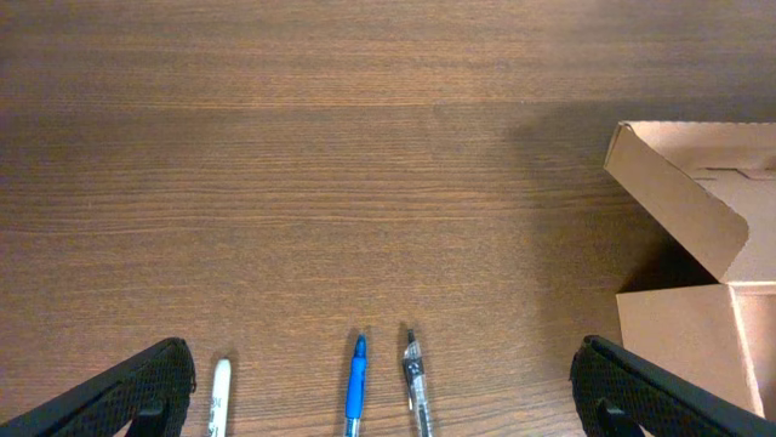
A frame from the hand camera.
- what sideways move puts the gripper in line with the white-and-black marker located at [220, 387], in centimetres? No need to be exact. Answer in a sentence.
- The side offset from the fingertips to the white-and-black marker located at [220, 387] works out to 12 centimeters left.
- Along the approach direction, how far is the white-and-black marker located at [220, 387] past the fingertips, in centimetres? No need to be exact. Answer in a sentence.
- Counting only the direction the gripper points, the white-and-black marker located at [220, 387] is ahead of the jaw tips by 12 centimeters.
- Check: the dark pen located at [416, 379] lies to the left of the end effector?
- no
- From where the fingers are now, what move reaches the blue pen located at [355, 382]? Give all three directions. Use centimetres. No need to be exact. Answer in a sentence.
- The displacement from the fingertips to the blue pen located at [355, 382] in the end-effector frame is 2 centimeters left, 16 centimeters down and 13 centimeters forward.
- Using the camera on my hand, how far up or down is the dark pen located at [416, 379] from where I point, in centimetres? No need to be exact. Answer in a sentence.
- To line the gripper up with the dark pen located at [416, 379] in its own frame, it must move 16 centimeters down.
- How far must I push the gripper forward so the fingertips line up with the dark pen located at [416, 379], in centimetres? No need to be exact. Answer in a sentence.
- Measured along the approach axis, the fingertips are short of the dark pen located at [416, 379] by 13 centimeters.
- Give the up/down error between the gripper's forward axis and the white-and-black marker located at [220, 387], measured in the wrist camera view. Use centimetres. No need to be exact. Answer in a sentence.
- The tool-frame vertical offset from the gripper line to the white-and-black marker located at [220, 387] comes out to 16 centimeters down.
